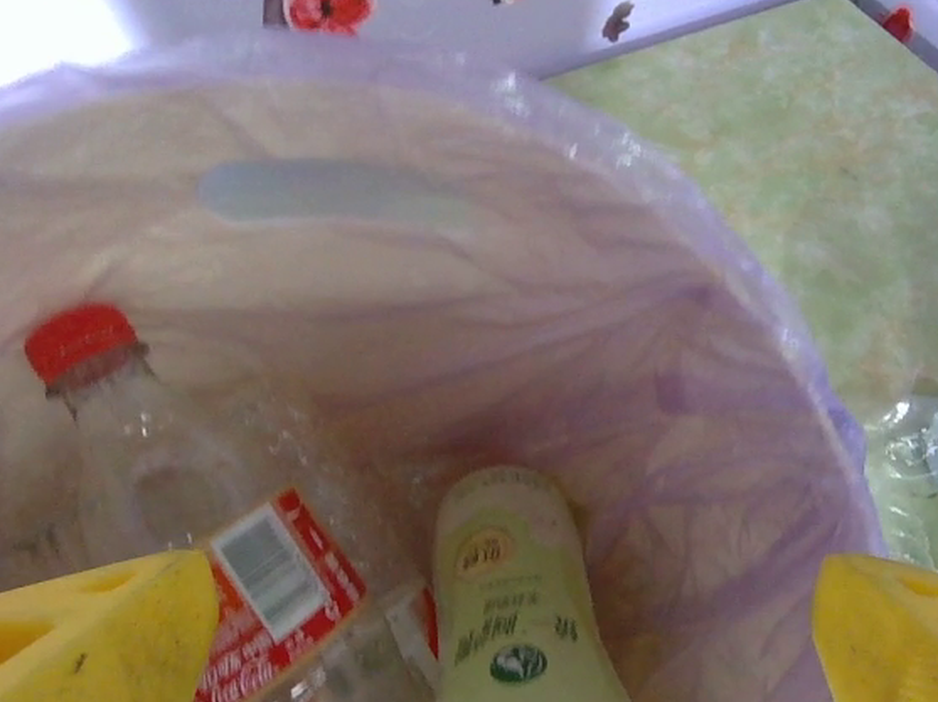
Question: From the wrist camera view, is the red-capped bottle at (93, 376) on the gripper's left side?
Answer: Yes.

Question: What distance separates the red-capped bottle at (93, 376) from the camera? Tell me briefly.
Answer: 0.202 m, roughly.

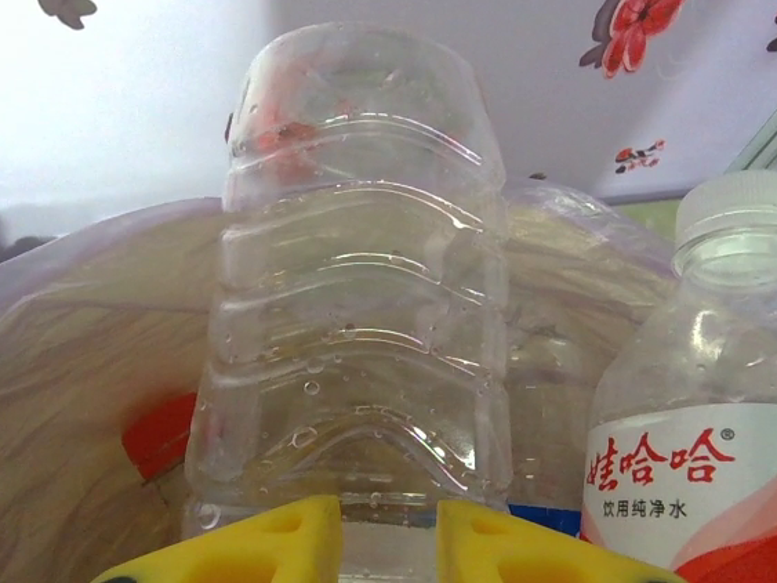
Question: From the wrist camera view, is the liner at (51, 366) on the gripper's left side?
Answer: Yes.

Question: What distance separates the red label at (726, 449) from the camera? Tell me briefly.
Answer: 0.097 m, roughly.

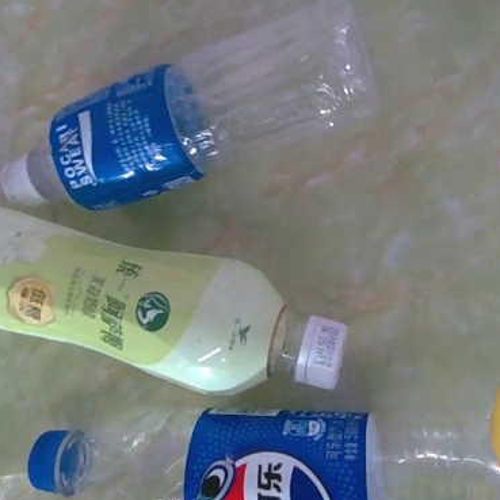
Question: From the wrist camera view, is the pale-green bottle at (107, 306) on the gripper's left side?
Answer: Yes.

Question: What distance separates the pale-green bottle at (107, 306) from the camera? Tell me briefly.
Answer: 0.244 m, roughly.

